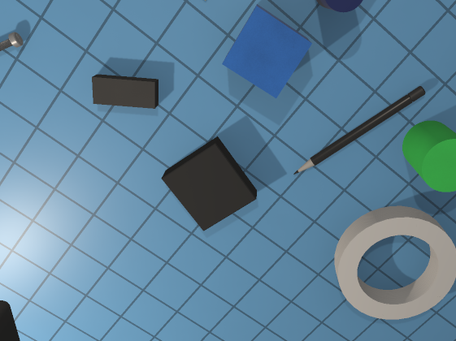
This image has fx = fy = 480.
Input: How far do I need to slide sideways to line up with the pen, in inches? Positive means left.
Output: -3.5
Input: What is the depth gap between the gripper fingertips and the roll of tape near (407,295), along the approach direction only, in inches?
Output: 12.5
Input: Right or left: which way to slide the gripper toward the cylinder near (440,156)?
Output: right
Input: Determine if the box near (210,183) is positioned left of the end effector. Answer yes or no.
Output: yes
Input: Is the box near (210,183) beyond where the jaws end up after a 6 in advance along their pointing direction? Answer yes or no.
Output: yes
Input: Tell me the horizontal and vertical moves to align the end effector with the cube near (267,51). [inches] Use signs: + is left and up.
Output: -0.2, 0.0
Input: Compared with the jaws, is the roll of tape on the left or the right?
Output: right
